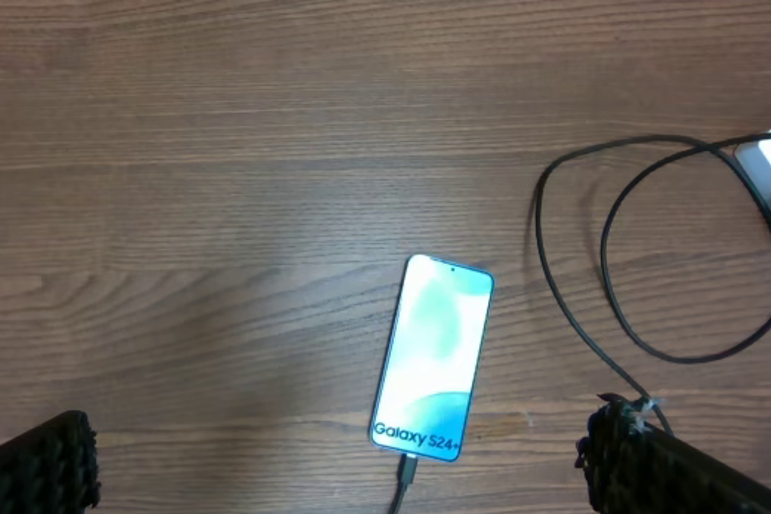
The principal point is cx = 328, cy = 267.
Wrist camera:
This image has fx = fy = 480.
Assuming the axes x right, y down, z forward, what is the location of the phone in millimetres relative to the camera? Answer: (80, 97, 389)
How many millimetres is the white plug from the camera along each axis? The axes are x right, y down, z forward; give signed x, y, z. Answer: (388, -97, 420)
